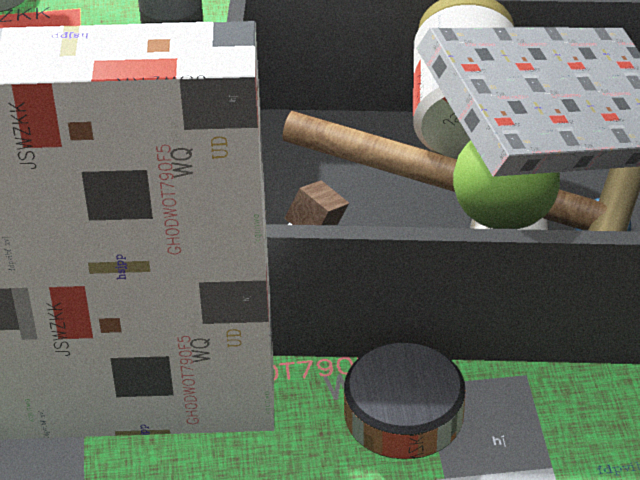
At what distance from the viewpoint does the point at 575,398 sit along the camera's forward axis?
1.156 m

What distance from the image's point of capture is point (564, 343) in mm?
1167

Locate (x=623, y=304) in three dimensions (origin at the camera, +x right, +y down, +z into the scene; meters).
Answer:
(0.214, 0.046, 1.137)

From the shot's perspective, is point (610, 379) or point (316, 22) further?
point (316, 22)

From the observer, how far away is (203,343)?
107.4 cm

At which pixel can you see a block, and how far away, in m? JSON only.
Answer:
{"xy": [316, 206], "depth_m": 1.175}

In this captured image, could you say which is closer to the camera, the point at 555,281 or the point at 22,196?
the point at 22,196

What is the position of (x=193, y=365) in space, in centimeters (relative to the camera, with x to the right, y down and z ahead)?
(-8.5, 8.5, 108.9)

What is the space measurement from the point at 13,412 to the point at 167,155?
26.0 centimetres

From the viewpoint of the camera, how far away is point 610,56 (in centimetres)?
122.6

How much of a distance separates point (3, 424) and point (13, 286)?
0.450 feet

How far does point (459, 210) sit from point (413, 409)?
245 mm

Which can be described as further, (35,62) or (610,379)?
(610,379)

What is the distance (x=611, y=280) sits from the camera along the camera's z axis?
1122 millimetres

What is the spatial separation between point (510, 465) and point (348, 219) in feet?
0.895

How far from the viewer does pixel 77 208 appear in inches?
38.92

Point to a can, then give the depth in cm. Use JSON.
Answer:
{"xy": [404, 400], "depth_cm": 111.1}

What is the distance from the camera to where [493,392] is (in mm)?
1161

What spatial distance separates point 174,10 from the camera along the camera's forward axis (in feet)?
4.342
